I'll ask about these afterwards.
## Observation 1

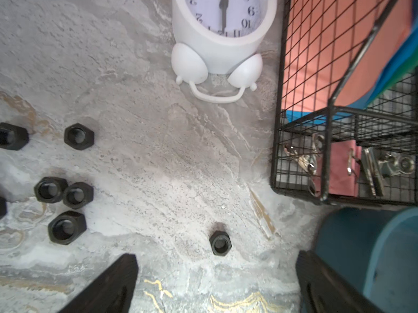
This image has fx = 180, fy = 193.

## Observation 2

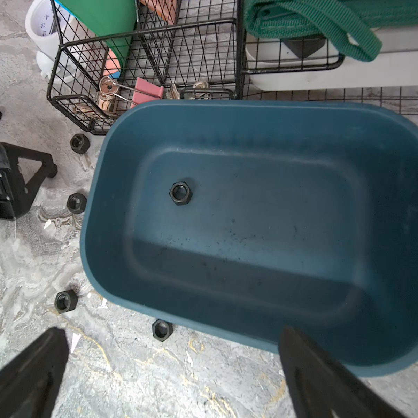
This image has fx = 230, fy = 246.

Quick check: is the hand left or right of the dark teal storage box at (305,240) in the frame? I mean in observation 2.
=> left
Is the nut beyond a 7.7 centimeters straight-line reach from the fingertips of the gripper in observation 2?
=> yes
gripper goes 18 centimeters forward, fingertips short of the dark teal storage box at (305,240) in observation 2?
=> no
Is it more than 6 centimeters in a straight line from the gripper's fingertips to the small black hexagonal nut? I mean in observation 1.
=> yes
